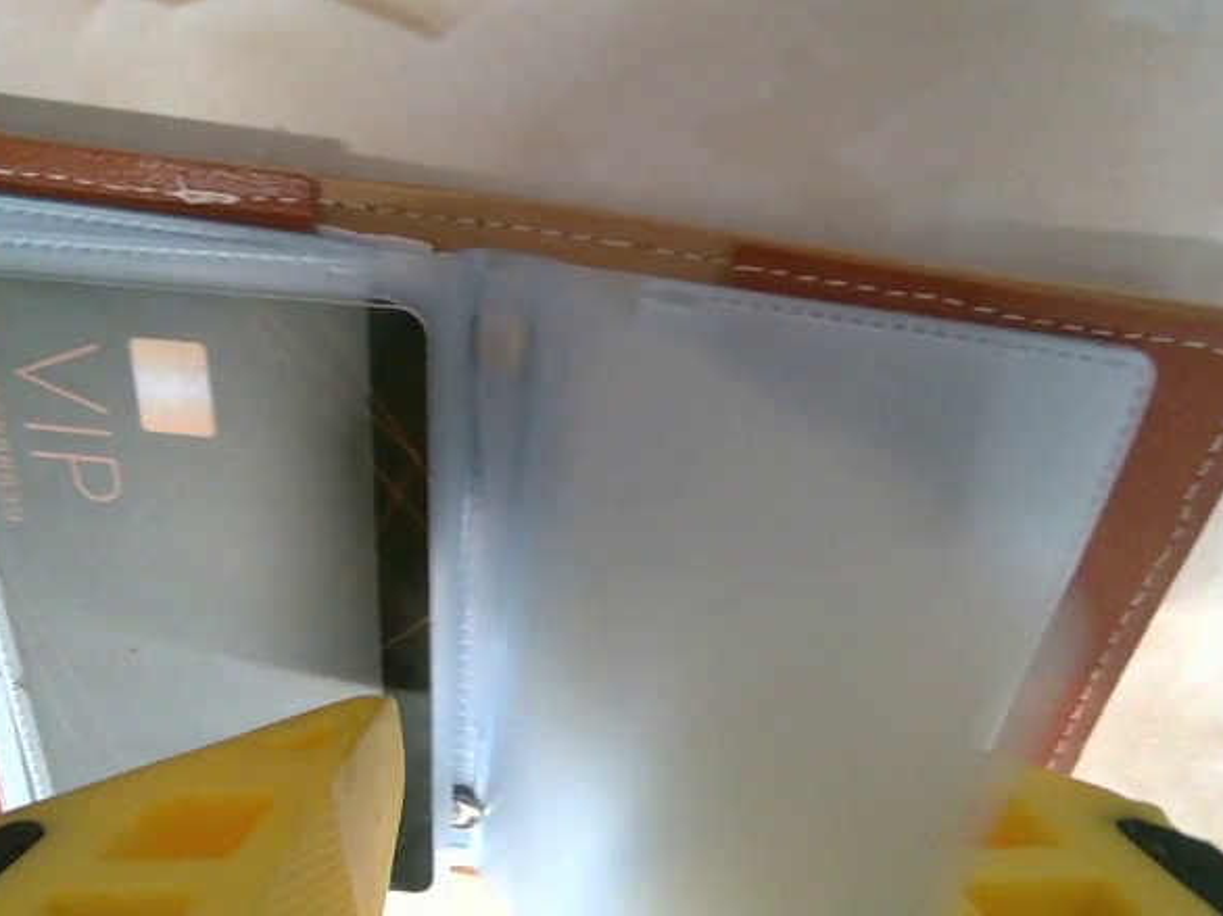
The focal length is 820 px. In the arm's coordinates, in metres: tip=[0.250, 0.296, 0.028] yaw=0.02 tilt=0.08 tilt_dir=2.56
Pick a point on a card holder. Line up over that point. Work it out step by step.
Card holder: at (94, 172)
Where the gripper would land: (584, 669)
Offset right in the image ≈ -0.052 m
Offset up in the image ≈ 0.059 m
Image right, in the arm's axes = (cos(yaw), sin(yaw)) = (cos(0.02), sin(0.02)) = (1.000, 0.020)
Image up, in the arm's axes = (-sin(yaw), cos(yaw)) = (-0.020, 1.000)
Move = offset right × image right + offset up × image up = -0.052 × (1.000, 0.020) + 0.059 × (-0.020, 1.000) = (-0.053, 0.058) m
Goal = tip + move = (0.250, 0.296) + (-0.053, 0.058) = (0.197, 0.354) m
Length of the move = √((-0.053)² + 0.058²) = 0.079 m
Lined up before the move (within 0.02 m)? 0.079 ≥ 0.02, so no
